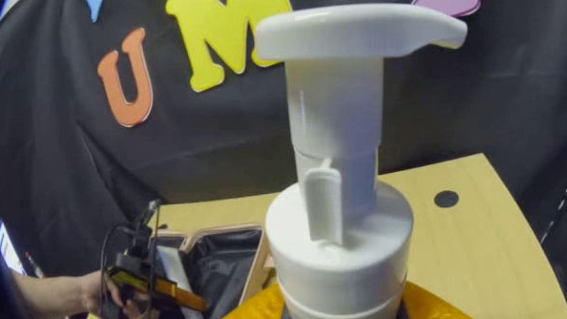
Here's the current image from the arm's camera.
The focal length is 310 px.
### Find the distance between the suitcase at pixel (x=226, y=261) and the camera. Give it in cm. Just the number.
62.5

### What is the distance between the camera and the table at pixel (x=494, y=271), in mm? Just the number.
335

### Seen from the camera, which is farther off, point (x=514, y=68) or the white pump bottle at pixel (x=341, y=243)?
point (x=514, y=68)

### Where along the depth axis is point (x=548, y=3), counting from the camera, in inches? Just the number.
14.8

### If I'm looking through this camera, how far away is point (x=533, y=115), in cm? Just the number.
50.3

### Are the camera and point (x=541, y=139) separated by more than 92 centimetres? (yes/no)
no

